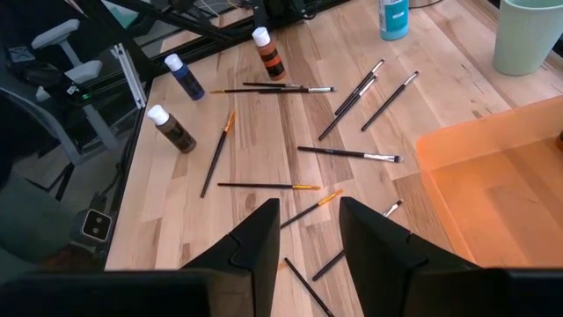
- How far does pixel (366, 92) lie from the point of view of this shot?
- It's about 47.0 cm away.
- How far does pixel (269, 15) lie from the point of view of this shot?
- It's about 66.8 cm away.
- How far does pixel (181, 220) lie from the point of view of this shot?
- It's about 44.1 cm away.
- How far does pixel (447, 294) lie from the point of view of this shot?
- It's about 4.7 cm away.
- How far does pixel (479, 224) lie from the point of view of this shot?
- It's about 30.9 cm away.
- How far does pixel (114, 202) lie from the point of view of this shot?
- It's about 51.3 cm away.
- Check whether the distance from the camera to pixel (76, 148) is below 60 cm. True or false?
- False
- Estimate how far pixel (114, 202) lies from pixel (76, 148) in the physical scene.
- Just about 97.5 cm.
